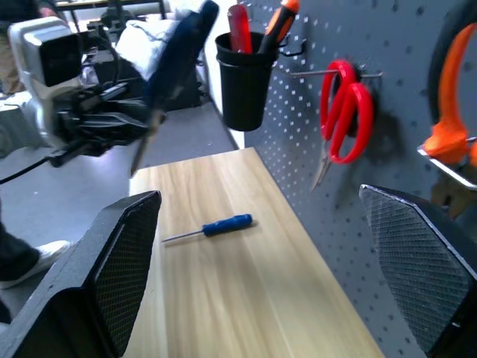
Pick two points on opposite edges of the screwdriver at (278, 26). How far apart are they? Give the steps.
Physical span ≈ 2.2 cm
Opposite edges: (270, 22), (287, 31)
Span in pixels = √((287 - 270)² + (31 - 22)²) = 19 px
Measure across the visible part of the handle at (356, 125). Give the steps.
Physical span ≈ 3.1 cm
Opposite edges: (338, 120), (371, 130)
Span in pixels = √((371 - 338)² + (130 - 120)²) = 34 px
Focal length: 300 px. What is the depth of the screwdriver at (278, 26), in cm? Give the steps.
Distance from the camera = focal length × physical span / span in pixels = 300 × 2.2 / 19 = 34.7 cm
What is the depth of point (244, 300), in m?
0.395
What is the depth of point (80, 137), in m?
0.309
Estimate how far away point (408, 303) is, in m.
0.077
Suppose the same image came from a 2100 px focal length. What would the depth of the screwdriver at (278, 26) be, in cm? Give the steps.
Distance from the camera = focal length × physical span / span in pixels = 2100 × 2.2 / 19 = 243.2 cm
